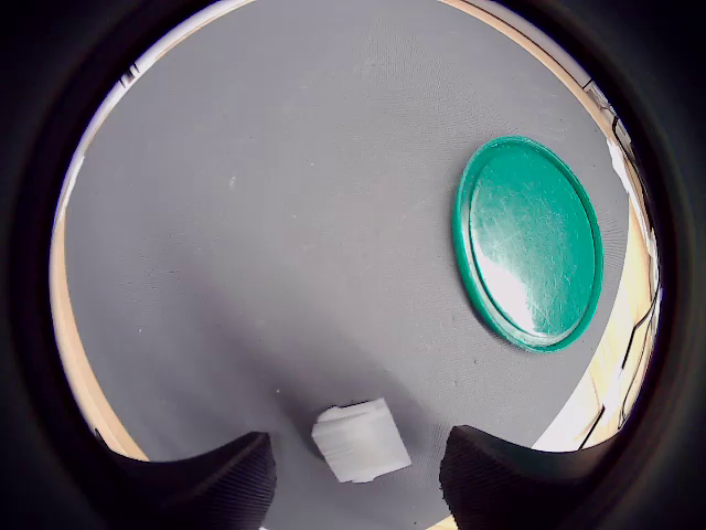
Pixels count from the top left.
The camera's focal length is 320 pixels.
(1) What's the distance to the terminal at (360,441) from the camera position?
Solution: 7.8 centimeters
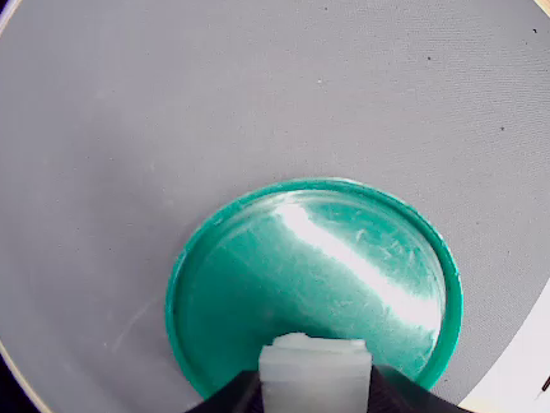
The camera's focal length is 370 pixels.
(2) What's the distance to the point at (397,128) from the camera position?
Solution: 9.8 centimeters
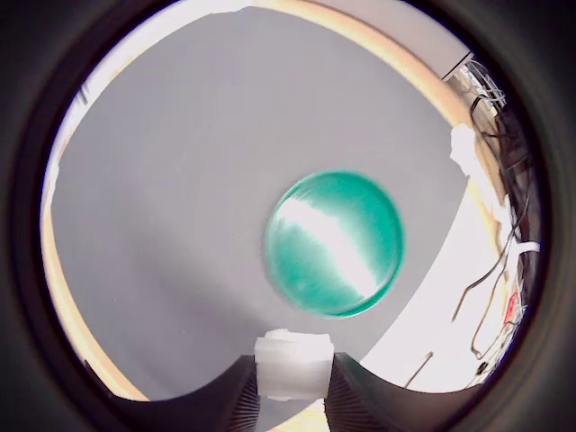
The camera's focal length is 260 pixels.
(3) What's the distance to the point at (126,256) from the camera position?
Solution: 13.1 centimeters
